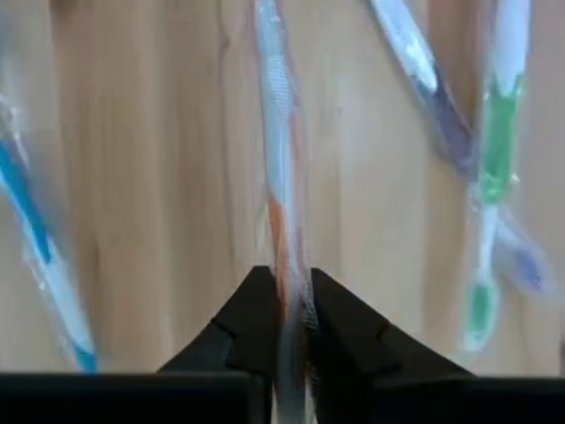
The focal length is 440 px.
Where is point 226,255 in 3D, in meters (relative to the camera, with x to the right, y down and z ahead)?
(-0.028, 0.022, 0.217)

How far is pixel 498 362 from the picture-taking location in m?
0.24

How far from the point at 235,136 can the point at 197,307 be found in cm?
8.8

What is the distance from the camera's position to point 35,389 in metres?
0.03

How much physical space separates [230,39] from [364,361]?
0.18 m

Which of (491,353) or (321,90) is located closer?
(321,90)

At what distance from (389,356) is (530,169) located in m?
0.20

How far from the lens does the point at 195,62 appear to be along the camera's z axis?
20.2 cm

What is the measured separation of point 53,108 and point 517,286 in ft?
0.82

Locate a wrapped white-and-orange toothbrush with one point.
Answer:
[275,142]

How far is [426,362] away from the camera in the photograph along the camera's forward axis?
0.06 metres

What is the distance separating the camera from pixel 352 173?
0.719 ft

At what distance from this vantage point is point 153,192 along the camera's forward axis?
0.21m

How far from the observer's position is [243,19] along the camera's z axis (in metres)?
0.20

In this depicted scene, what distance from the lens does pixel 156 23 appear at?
0.647 ft

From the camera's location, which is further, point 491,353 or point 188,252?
point 491,353

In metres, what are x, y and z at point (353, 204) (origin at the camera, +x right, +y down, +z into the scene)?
(0.035, -0.004, 0.221)

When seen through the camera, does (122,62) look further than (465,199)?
No
